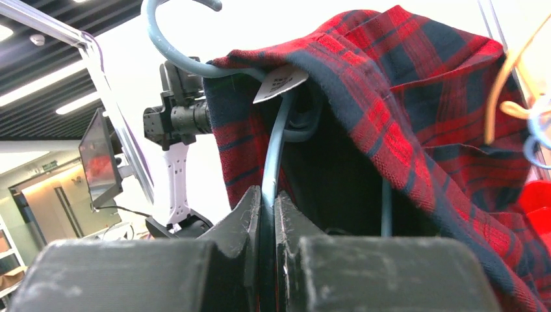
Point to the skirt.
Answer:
[416, 97]

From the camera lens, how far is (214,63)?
14.2cm

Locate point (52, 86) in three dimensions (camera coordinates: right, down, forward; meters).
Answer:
(-2.475, -0.820, 3.129)

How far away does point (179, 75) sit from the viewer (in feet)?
1.405

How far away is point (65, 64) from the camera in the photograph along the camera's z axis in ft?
9.329

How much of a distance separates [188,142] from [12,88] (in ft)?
11.798

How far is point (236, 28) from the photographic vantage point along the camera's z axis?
74.4 cm

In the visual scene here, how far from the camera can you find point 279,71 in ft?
0.488

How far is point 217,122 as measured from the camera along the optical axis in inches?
5.96

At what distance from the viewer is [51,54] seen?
2.648 metres

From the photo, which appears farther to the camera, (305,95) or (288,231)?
(305,95)

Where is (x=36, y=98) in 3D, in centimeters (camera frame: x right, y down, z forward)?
(-275.1, -71.2, 323.8)

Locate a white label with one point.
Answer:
[279, 81]

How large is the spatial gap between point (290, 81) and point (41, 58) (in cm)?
345.2

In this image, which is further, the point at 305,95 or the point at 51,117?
the point at 51,117

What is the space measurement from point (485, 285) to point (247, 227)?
70mm

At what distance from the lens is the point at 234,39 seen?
74.6 cm

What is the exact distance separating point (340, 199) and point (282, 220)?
0.104 meters
